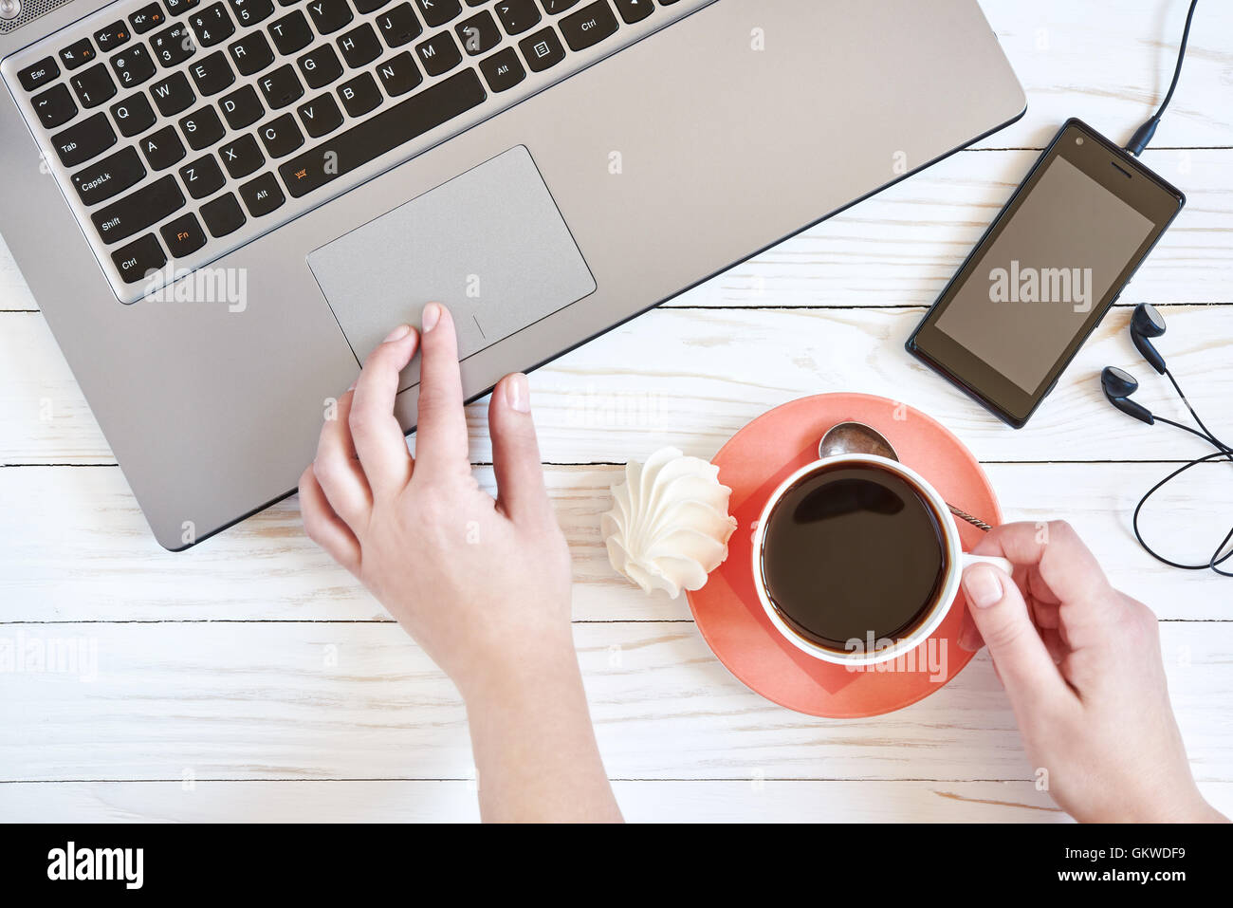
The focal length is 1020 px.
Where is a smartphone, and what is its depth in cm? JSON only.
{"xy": [1044, 273], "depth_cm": 46.7}
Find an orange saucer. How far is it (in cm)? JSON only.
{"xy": [734, 576], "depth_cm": 45.7}
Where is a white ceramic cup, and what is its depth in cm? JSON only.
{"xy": [936, 607], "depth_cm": 41.0}
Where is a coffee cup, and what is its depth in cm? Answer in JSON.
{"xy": [858, 560], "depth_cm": 42.5}
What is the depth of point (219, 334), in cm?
43.5
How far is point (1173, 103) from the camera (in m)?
0.484
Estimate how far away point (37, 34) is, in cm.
42.7
